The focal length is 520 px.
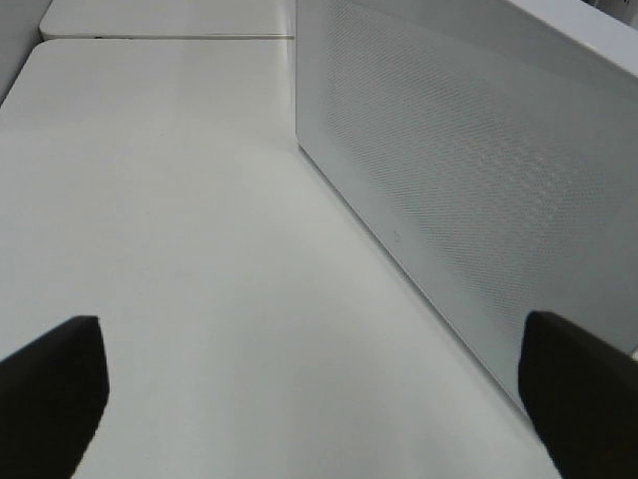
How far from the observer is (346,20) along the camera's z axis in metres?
0.370

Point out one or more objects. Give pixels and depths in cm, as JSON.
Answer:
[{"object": "door", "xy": [478, 188], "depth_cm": 31.1}]

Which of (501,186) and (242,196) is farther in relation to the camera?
(242,196)

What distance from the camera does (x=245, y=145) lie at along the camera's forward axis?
545 mm

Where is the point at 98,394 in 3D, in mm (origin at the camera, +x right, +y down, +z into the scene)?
(-49, 34, 117)

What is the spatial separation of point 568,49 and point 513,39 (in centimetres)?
3.1

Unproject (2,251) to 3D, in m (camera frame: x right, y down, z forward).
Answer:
(-0.274, 0.010, 0.455)

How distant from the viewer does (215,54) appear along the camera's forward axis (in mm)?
652

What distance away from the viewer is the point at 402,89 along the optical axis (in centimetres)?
34.0

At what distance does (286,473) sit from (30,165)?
0.395 metres

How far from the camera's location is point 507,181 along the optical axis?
28.8cm

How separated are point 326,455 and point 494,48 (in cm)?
26.8

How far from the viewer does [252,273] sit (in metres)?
0.442

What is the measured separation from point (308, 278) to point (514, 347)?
0.557ft

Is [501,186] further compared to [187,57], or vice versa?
[187,57]

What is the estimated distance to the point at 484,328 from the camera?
1.207 ft

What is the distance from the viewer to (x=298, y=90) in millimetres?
483

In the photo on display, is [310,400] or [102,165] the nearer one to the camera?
[310,400]
